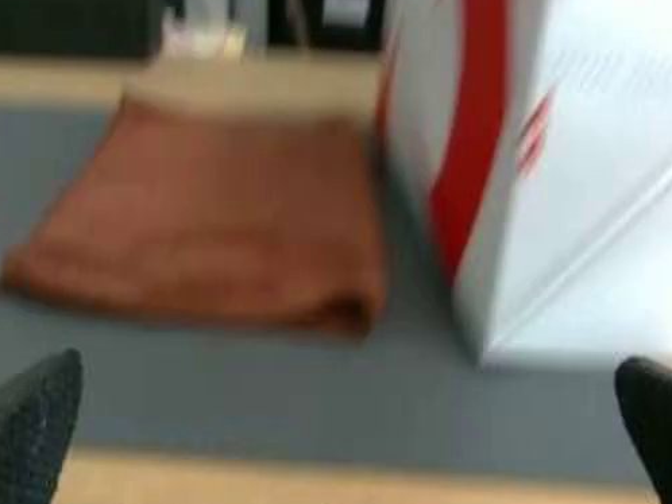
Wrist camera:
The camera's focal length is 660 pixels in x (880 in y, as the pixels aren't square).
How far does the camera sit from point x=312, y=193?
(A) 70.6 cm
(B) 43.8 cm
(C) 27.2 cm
(B) 43.8 cm
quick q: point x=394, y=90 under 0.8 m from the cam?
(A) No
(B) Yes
(B) Yes
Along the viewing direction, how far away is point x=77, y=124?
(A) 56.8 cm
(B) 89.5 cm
(A) 56.8 cm
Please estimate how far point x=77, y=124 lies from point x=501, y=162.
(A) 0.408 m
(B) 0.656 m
(A) 0.408 m
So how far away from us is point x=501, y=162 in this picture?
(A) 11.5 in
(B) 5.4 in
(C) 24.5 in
(A) 11.5 in
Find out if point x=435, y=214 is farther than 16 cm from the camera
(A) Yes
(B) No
(A) Yes
